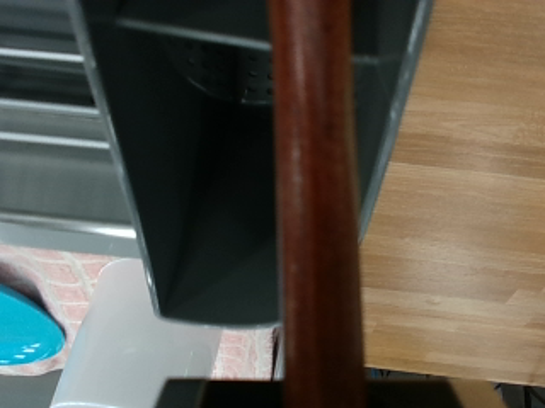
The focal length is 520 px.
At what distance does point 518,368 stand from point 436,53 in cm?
43.5

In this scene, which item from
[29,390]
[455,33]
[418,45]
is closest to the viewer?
[418,45]

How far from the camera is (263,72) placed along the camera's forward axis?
213 mm

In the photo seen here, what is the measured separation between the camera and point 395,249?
1.322 feet

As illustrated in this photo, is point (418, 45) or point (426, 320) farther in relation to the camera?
point (426, 320)

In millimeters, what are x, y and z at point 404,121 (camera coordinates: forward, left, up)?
(299, -70, 47)

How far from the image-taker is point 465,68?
0.875 feet

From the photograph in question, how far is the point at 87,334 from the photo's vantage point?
9.54 inches

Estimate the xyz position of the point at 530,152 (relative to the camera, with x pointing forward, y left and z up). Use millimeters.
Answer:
(310, -147, 30)

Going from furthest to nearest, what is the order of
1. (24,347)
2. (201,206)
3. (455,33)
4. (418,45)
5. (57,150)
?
(24,347)
(455,33)
(57,150)
(201,206)
(418,45)

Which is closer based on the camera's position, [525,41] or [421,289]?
[525,41]

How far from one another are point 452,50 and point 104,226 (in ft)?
0.60

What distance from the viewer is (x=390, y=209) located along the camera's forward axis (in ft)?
1.20

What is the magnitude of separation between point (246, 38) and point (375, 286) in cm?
38.4

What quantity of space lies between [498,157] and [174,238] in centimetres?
22.6

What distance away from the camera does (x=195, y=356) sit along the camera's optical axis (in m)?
0.24

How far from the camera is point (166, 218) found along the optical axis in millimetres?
151

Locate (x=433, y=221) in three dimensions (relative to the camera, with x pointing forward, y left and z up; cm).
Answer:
(37.2, -10.8, -1.4)

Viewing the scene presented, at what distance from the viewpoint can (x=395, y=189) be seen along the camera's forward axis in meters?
0.35

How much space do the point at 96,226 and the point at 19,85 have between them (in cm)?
8.9

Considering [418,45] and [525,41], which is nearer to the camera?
[418,45]

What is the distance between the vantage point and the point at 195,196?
0.18 metres

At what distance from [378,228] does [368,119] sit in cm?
28.6
